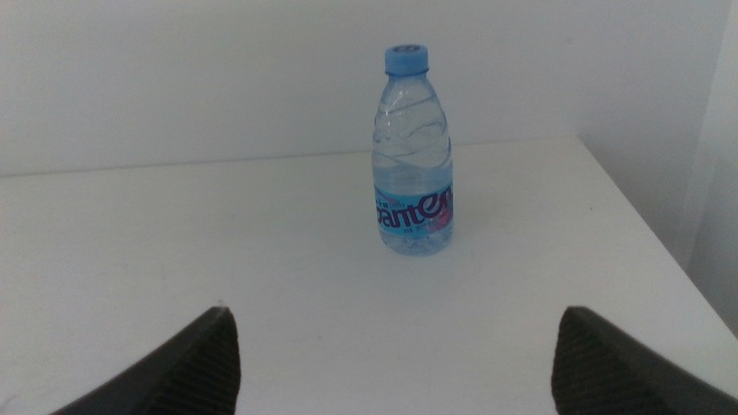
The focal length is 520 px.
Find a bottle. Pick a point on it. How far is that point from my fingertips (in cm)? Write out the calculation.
Where the fingertips would meet: pixel (397, 345), depth ≈ 11.9 cm
Bottle: pixel (412, 156), depth ≈ 39.4 cm
Ahead = object depth - fingertip depth = 39.4 - 11.9 = 27.5 cm
Right of the fingertips ≈ 2.6 cm
Down from the fingertips ≈ -7.0 cm
Total distance = √(ahead² + right² + down²) = √(27.5² + 2.6² + (-7.0)²) = 28.5 cm
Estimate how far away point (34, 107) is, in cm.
63.2
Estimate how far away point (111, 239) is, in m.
0.509
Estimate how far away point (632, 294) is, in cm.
38.3
